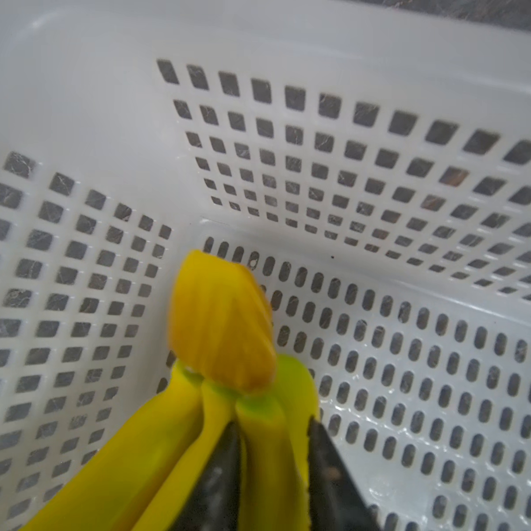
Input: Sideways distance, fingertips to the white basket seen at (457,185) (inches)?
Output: 2.1 right
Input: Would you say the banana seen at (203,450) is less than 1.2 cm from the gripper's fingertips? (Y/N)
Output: N.
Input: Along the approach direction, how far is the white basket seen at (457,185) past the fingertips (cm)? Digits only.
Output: 2.9
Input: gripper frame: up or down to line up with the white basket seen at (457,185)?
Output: up
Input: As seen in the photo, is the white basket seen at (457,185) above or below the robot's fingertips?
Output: Above.
